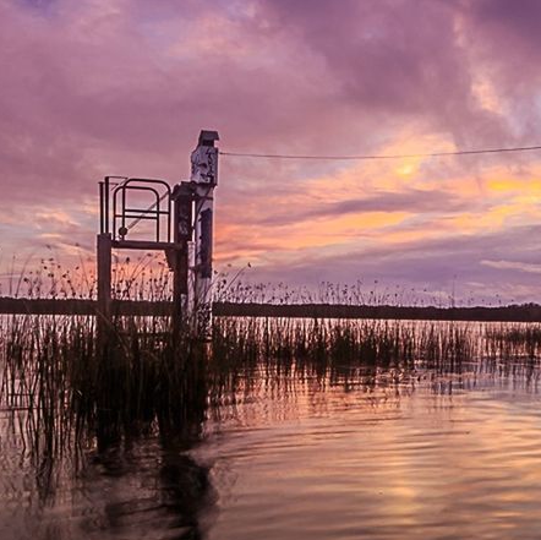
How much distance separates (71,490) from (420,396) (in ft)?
22.9

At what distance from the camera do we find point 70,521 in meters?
4.36

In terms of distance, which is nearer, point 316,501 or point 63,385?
point 316,501

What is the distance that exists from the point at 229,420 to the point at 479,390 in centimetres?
554

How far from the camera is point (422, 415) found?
342 inches

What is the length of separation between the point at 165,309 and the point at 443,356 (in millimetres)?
11768

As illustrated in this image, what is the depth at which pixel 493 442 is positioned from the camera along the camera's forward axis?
267 inches

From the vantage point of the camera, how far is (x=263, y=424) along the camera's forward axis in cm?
817

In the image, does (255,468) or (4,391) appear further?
(4,391)

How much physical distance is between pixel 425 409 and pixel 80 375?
4725 mm

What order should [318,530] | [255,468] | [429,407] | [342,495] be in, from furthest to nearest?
[429,407], [255,468], [342,495], [318,530]

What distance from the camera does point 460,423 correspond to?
809cm

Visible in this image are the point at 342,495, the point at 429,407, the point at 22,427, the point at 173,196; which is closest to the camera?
the point at 342,495

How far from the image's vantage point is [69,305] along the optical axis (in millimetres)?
9244

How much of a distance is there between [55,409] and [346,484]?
3831 millimetres

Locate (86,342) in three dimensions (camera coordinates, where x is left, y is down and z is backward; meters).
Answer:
(2.22, 0.89, -8.15)

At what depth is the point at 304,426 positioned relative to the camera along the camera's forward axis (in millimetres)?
7933

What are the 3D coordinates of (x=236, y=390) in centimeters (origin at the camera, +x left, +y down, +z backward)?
(59, 212, -1154)

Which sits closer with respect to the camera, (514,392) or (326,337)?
(514,392)

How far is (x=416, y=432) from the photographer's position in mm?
7415

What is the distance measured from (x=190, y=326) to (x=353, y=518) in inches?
217

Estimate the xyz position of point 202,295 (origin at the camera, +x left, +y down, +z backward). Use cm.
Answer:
(158, 63, -1564)

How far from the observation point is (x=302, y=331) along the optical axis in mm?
17125
